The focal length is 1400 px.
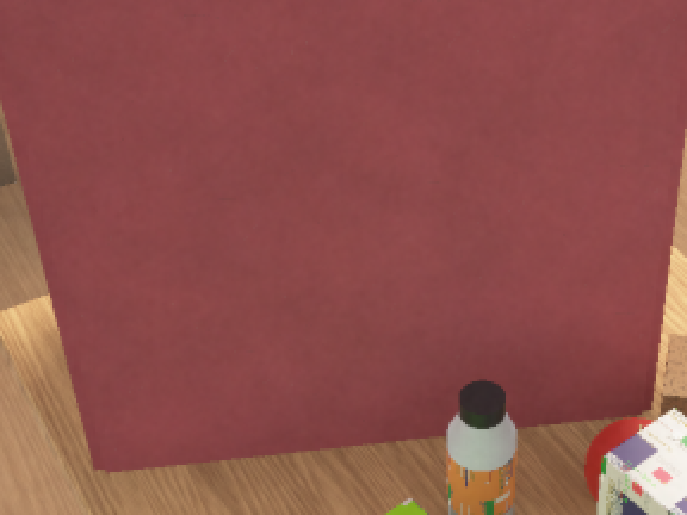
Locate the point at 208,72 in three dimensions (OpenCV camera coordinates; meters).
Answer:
(-0.075, -0.103, 0.796)

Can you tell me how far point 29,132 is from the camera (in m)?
0.814

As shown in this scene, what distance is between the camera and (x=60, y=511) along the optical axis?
6.368 ft

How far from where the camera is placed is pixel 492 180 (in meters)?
0.859

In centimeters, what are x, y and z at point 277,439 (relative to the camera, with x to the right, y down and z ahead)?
(-4.5, 12.7, 99.3)

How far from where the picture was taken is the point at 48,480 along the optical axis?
1.984 meters

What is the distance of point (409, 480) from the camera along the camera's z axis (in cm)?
97.6

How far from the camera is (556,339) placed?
3.123 feet

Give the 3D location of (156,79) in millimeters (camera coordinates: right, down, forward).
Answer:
(-104, -99, 797)

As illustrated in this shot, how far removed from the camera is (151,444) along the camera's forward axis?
3.233 ft

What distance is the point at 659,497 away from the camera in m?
0.745

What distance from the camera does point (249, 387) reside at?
3.142 feet
